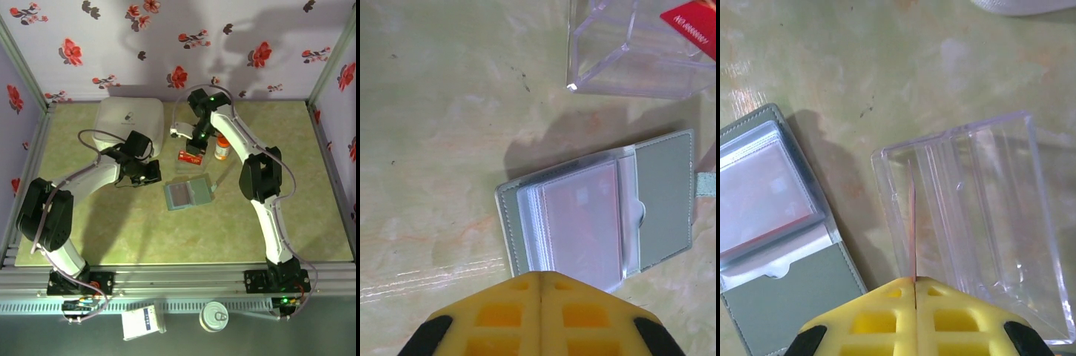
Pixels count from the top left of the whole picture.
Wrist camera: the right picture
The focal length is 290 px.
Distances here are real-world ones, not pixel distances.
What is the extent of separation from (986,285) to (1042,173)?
0.264 feet

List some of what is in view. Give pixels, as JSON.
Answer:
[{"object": "clear plastic tray", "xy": [974, 230]}]

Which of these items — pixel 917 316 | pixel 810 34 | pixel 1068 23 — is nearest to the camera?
pixel 917 316

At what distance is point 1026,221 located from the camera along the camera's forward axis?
17.8 centimetres

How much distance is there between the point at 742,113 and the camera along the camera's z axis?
0.658 ft

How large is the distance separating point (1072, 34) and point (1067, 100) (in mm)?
38

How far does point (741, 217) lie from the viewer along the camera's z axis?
0.195m

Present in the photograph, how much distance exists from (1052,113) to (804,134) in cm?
15.8

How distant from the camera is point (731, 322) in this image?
22.0 centimetres

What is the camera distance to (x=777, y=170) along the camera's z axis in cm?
18.7

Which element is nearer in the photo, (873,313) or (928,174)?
(873,313)

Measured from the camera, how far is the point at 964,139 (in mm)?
179

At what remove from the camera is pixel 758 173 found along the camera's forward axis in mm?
190

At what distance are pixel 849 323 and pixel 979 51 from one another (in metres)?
0.165

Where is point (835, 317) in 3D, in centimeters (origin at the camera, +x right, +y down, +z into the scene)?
(-1.4, 3.2, 6.7)

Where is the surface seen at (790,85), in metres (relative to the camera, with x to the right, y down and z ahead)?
(-0.071, -0.061, 0.193)

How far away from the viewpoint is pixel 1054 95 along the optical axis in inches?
6.63

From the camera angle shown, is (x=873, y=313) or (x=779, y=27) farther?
(x=779, y=27)
